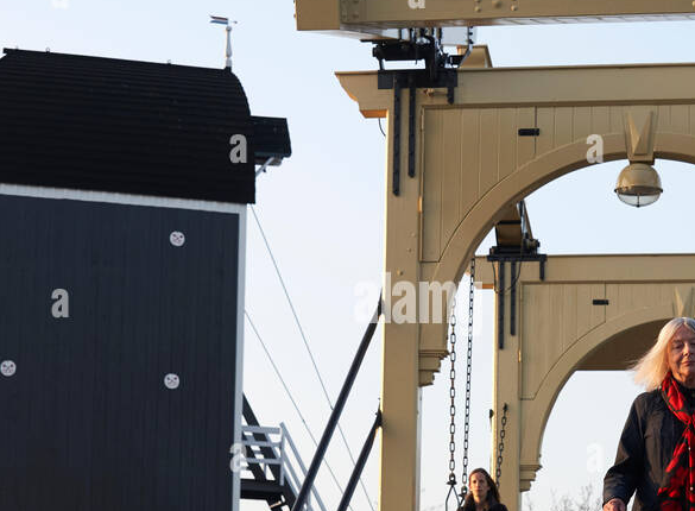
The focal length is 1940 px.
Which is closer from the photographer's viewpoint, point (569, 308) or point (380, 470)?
point (380, 470)

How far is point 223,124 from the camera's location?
32.4 m

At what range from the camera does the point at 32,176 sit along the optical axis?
30.9 meters

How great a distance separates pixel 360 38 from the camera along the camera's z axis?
16190 millimetres

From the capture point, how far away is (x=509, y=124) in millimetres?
16200

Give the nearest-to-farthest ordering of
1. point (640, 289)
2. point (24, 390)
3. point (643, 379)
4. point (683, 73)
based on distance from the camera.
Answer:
point (643, 379)
point (683, 73)
point (640, 289)
point (24, 390)

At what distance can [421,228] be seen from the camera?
16.1 meters

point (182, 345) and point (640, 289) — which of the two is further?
point (182, 345)

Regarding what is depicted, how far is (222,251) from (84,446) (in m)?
3.88

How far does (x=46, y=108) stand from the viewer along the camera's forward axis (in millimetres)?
31526

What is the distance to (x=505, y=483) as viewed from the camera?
2411 centimetres

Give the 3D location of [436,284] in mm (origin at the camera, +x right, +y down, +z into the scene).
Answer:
(738, 241, 16025)

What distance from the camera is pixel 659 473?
7620 millimetres

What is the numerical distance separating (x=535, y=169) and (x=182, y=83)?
694 inches

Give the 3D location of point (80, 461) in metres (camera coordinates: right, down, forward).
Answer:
(-4.20, 3.24, 30.48)

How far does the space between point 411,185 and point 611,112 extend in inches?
69.2

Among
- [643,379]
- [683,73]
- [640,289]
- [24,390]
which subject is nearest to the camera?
[643,379]

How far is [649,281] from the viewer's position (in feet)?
79.6

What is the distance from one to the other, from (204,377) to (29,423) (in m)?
2.95

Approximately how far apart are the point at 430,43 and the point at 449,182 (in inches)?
45.6

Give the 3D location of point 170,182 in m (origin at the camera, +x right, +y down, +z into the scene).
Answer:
(-2.87, -1.18, 31.61)

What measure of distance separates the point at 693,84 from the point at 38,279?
1677 cm

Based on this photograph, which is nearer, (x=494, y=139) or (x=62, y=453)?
(x=494, y=139)
